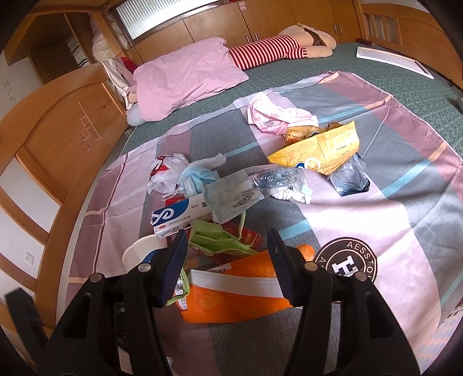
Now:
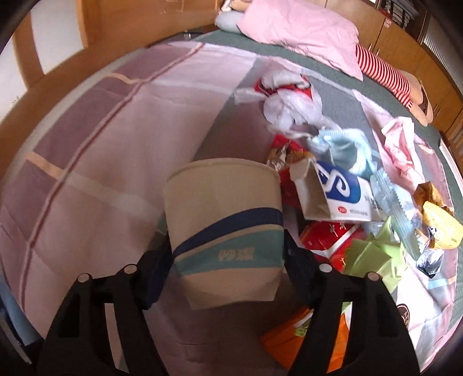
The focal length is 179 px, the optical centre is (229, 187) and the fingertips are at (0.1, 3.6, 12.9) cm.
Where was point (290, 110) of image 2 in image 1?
[165, 182]
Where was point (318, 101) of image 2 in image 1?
[177, 162]
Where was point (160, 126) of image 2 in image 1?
[122, 231]
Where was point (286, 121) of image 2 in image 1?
[171, 187]
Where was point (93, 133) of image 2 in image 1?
[96, 251]
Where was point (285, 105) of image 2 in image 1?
[160, 182]
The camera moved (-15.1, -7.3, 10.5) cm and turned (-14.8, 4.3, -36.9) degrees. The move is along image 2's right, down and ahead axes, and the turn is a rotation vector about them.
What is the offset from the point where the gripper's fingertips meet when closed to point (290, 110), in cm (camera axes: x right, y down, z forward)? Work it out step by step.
Same point in image 1: (165, 182)
Lens distortion: too large to triangulate
Depth ≈ 17.4 cm
Right of the camera ≈ 6.7 cm
Down from the camera ≈ -8.4 cm
From the fingertips = (right, down, depth) − fingertips = (6.7, -8.4, 17.4) − (0.1, 3.6, 12.9) = (6.6, -12.0, 4.5) cm
Between the fingers? no
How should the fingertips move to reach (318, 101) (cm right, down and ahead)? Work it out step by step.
Same point in image 1: (177, 162)
Lens distortion: too large to triangulate
Depth ≈ 17.0 cm
Right of the camera ≈ 10.3 cm
Down from the camera ≈ -10.0 cm
From the fingertips = (right, down, depth) − fingertips = (10.3, -10.0, 17.0) − (0.1, 3.6, 12.9) = (10.2, -13.6, 4.1) cm
Between the fingers? no
